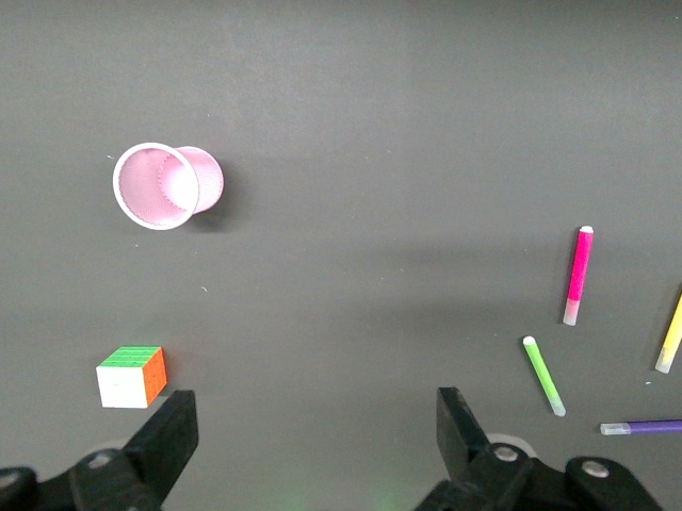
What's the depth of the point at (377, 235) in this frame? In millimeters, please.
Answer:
About 532 millimeters
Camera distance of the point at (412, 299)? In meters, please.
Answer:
About 0.554 meters
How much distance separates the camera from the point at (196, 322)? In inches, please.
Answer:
About 22.6 inches
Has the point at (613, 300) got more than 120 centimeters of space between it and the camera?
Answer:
No
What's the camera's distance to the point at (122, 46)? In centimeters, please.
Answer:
About 48.2 centimeters
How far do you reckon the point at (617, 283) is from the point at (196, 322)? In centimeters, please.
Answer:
About 56.9 centimeters
